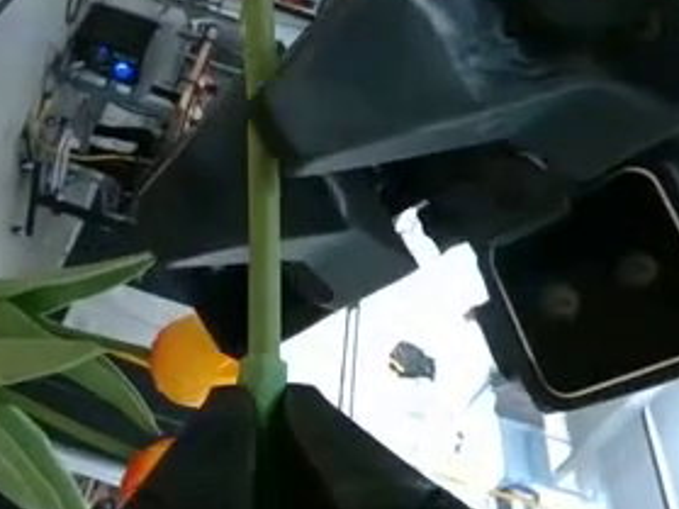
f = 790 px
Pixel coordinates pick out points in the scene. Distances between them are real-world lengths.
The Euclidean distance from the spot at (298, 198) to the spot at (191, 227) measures 0.028 meters.
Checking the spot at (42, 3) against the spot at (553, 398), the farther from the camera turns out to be the spot at (42, 3).
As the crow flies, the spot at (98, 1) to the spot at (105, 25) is 0.270 meters.
